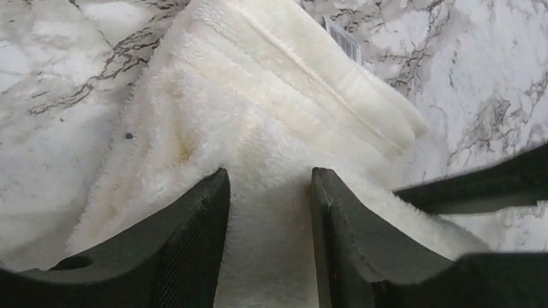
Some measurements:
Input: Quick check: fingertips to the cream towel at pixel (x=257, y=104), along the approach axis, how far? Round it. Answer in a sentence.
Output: Moving straight along its axis, the tool tip reaches the level of the cream towel at pixel (x=257, y=104) after 1 in.
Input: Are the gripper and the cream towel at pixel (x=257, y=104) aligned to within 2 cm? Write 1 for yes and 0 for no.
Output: 1
